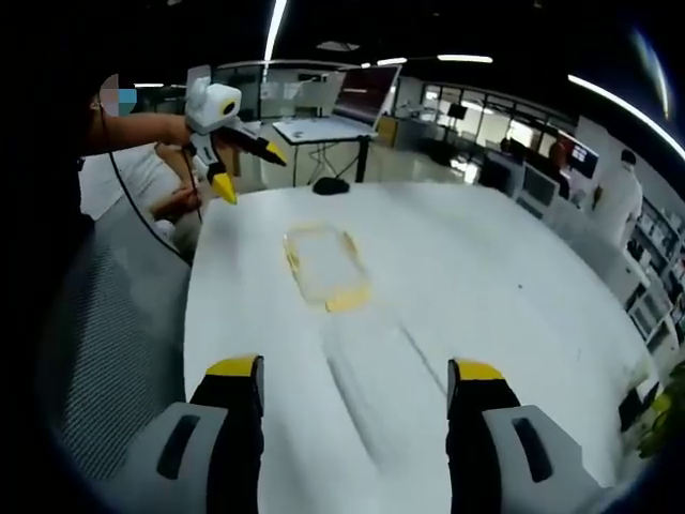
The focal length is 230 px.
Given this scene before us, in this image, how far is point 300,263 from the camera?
35.4 cm

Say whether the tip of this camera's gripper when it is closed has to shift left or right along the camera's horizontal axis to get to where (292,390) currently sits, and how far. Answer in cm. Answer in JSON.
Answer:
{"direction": "left", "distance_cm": 7.4}

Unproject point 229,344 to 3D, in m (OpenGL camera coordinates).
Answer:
(-0.148, -0.101, -0.232)

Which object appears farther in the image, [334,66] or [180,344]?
[334,66]

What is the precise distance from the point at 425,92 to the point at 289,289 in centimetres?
628.3

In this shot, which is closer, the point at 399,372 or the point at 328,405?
the point at 328,405

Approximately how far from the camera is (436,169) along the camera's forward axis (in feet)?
12.154

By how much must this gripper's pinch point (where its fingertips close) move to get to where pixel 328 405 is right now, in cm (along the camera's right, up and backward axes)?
(-3.6, -9.3, -7.0)

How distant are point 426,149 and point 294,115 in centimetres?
334.5

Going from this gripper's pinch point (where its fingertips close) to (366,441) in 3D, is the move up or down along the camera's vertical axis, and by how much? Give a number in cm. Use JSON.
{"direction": "down", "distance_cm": 12.2}

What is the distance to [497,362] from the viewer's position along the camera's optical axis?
0.805 feet

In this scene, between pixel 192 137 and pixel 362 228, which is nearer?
pixel 192 137

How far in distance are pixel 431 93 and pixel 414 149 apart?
6.005 ft

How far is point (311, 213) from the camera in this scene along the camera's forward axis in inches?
18.92

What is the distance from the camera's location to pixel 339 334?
267 millimetres

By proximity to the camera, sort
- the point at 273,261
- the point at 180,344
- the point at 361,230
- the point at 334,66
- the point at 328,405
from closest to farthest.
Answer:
1. the point at 328,405
2. the point at 180,344
3. the point at 273,261
4. the point at 361,230
5. the point at 334,66

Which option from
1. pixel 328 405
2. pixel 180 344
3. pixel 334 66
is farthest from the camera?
pixel 334 66

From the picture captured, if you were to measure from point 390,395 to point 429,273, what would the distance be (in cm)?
22.3

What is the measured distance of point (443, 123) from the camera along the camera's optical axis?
4336 mm

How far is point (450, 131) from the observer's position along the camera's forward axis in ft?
13.779

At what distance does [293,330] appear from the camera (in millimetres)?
264

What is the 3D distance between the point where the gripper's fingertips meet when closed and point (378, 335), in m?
0.151

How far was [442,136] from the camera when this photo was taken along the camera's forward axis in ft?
14.179

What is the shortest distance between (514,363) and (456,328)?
11.2 centimetres

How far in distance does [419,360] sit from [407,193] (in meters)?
0.513

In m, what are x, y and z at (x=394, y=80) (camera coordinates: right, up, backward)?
(0.121, 0.516, -0.490)

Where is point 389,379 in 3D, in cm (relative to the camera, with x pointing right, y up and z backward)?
(4.1, -13.3, -22.7)
